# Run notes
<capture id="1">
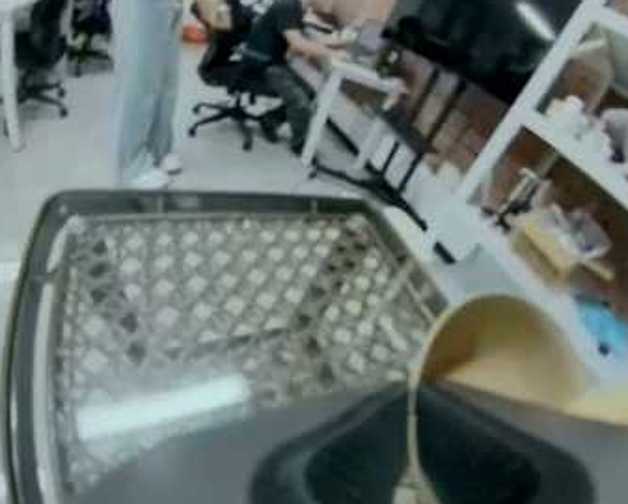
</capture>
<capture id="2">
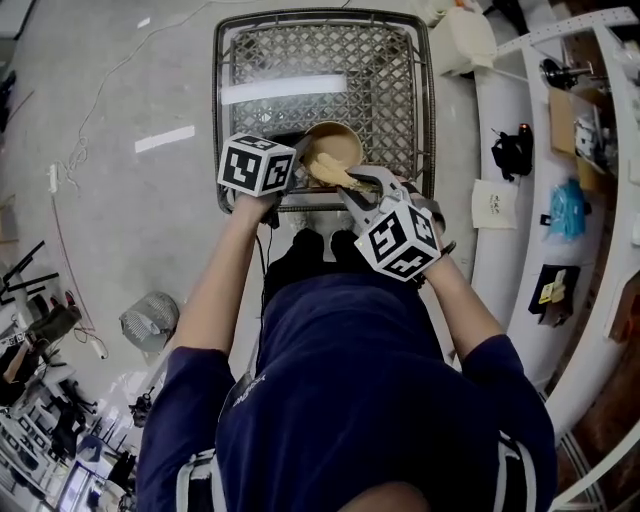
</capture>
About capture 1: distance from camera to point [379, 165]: 207.2 cm
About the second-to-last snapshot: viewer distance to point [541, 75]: 56.2 cm
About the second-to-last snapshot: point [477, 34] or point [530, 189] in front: point [530, 189]
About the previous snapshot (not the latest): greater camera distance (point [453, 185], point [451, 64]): point [453, 185]
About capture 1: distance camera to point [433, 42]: 107.4 cm
